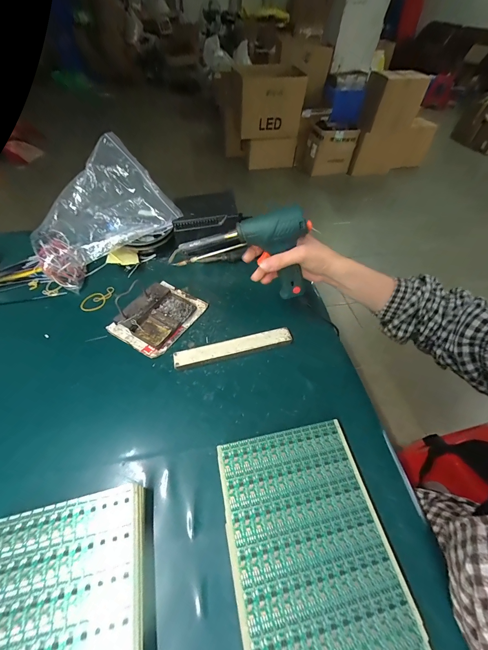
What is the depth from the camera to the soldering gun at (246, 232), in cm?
38.5
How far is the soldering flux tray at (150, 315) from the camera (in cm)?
49.4
